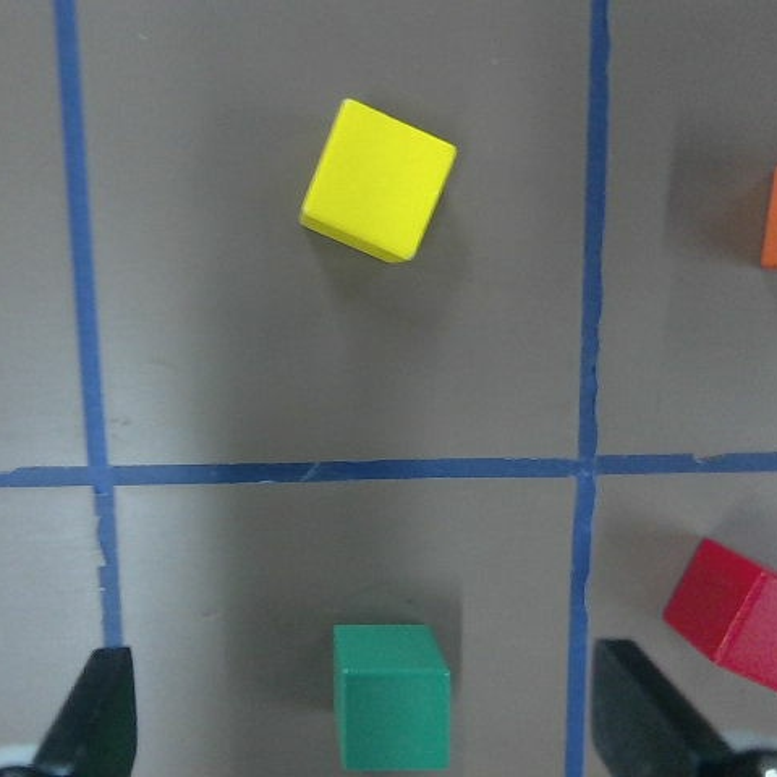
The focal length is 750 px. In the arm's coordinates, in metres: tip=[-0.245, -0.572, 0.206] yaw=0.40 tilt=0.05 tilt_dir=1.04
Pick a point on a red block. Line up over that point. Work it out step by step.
Red block: pixel (735, 607)
Spot straight below the gripper: (310, 471)
Offset right in the picture ≈ 0.193 m
Offset up in the picture ≈ -0.063 m
Picture right, in the arm's axes = (cos(yaw), sin(yaw)) = (cos(0.40), sin(0.40)) = (0.921, 0.389)
Picture up, in the arm's axes = (-sin(yaw), cos(yaw)) = (-0.389, 0.921)
Move = offset right × picture right + offset up × picture up = 0.193 × (0.921, 0.389) + (-0.063) × (-0.389, 0.921) = (0.202, 0.017) m
New position = tip + move = (-0.245, -0.572) + (0.202, 0.017) = (-0.043, -0.555) m
Length of the move = √(0.202² + 0.017²) = 0.203 m
Lined up before moving (within 0.02 m)? 0.203 ≥ 0.02, so no
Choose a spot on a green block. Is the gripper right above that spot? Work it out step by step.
Green block: pixel (394, 695)
Spot straight below the gripper: (310, 471)
Offset right in the picture ≈ 0.033 m
Offset up in the picture ≈ -0.094 m
Picture right, in the arm's axes = (cos(yaw), sin(yaw)) = (cos(0.40), sin(0.40)) = (0.921, 0.389)
Picture up, in the arm's axes = (-sin(yaw), cos(yaw)) = (-0.389, 0.921)
Move = offset right × picture right + offset up × picture up = 0.033 × (0.921, 0.389) + (-0.094) × (-0.389, 0.921) = (0.067, -0.074) m
New position = tip + move = (-0.245, -0.572) + (0.067, -0.074) = (-0.178, -0.646) m
Length of the move = √(0.067² + (-0.074)²) = 0.100 m
Lined up (within 0.02 m)? 0.100 ≥ 0.02, so no
